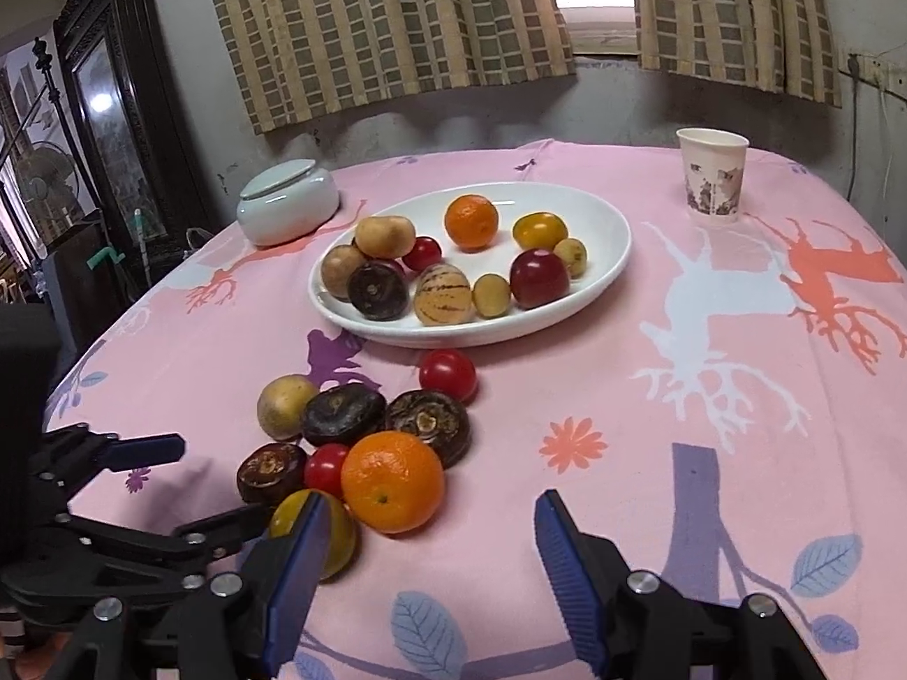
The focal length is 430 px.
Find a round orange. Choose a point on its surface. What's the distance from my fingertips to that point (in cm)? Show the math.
Where the fingertips would meet: pixel (439, 510), depth ≈ 12.9 cm
Round orange: pixel (393, 482), depth ≈ 17.2 cm
Forward = object depth - fingertip depth = 17.2 - 12.9 = 4.3 cm
Right of the fingertips ≈ -1.9 cm
Down from the fingertips ≈ 0.1 cm
Straight-line distance = sqrt(forward^2 + right^2 + down^2) = sqrt(4.3^2 + (-1.9)^2 + 0.1^2) = 4.7 cm
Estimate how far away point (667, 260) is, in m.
0.293
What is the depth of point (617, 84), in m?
0.736
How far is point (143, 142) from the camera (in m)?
1.015
